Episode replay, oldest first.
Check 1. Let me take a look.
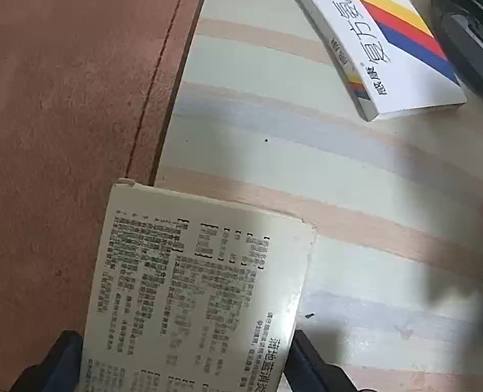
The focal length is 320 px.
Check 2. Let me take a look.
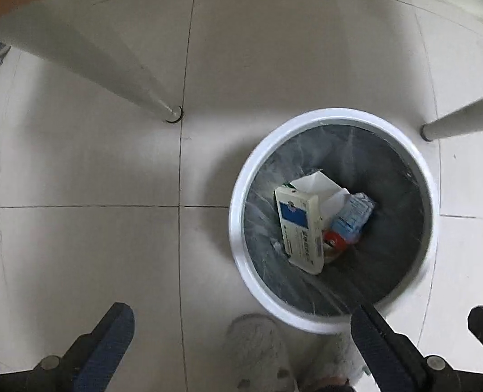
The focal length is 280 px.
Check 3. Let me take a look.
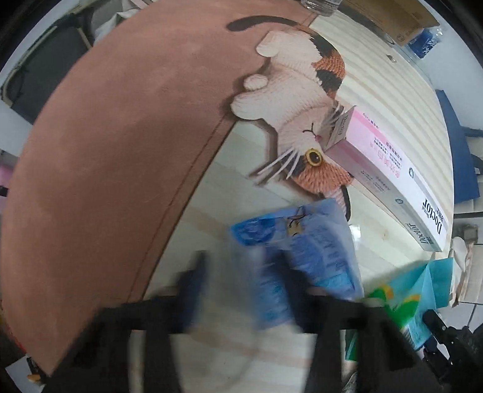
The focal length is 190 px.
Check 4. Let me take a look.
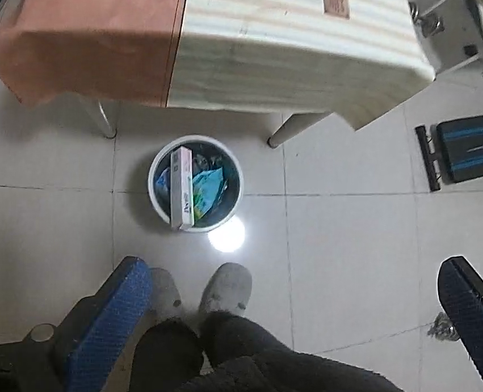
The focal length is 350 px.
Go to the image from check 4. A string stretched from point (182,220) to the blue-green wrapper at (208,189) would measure 16.2 cm.
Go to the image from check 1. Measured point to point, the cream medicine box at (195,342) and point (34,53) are 19.1 cm apart.
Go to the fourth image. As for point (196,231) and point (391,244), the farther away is point (391,244).
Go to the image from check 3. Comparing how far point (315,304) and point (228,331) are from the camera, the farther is point (228,331).
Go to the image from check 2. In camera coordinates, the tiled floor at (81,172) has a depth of 39.1 cm.
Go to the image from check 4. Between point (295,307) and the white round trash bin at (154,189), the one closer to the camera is the white round trash bin at (154,189).
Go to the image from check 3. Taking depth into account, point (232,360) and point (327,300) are 13.2 cm apart.
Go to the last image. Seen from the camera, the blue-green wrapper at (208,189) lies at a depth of 96.3 cm.
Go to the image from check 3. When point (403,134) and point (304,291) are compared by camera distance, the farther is point (403,134).
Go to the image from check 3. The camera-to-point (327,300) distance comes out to 6.5 cm.
